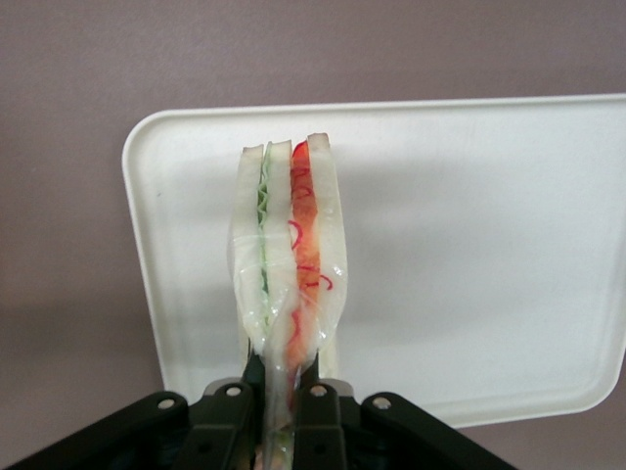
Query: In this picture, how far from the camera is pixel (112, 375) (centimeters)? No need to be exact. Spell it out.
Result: Twenty-nine centimetres
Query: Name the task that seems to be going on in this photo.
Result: Picking or placing a wrapped sandwich
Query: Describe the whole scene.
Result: A black gripper at the bottom of the view holds a sandwich in clear wrapping, with green and red-orange fillings between pale layers. Behind it is an otherwise empty white tray with rounded corners, resting on a plain grey-brown surface.
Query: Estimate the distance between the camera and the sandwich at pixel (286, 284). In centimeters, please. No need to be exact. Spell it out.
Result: Fifteen centimetres
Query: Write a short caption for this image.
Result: Gripper holding a wrapped sandwich over a white tray
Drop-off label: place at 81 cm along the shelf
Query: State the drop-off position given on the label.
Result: The drop-off position is 81 cm along the shelf.
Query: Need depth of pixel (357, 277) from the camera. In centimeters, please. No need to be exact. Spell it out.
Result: Twenty-eight centimetres
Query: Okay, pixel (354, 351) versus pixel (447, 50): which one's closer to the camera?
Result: Pixel (447, 50)
